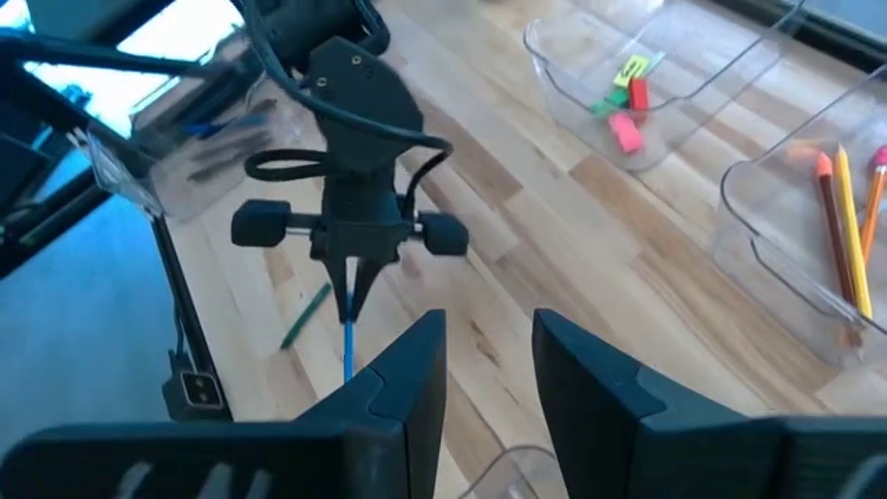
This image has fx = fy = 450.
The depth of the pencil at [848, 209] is 38.5 centimetres.
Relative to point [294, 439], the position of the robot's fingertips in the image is higher.
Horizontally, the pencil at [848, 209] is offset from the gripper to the right.
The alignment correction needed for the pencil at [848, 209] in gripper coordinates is 33.1 centimetres to the right and 4.6 centimetres down.
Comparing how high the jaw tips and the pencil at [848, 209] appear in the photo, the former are lower.
